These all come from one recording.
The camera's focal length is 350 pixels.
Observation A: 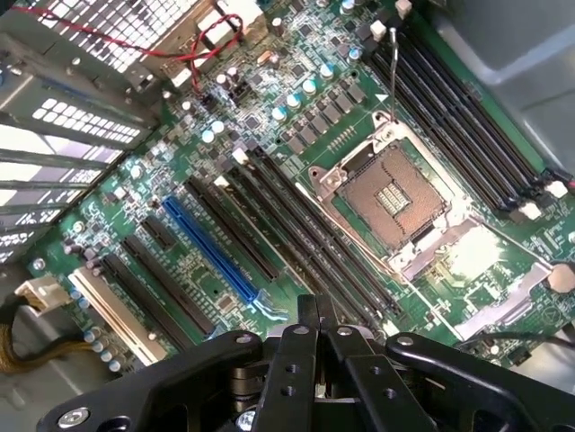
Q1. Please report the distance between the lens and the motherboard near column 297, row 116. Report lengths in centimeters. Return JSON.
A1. {"estimate_cm": 23.7}

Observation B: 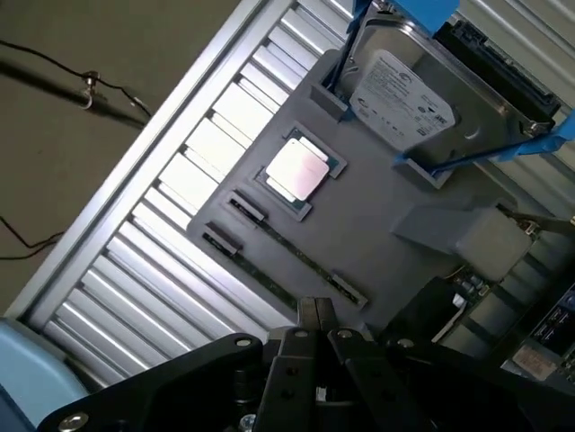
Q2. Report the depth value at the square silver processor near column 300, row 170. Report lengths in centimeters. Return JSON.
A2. {"estimate_cm": 29.5}

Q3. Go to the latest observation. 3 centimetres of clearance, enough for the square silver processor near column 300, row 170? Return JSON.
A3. {"estimate": false}

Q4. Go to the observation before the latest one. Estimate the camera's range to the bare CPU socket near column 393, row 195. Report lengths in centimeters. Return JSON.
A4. {"estimate_cm": 23.7}

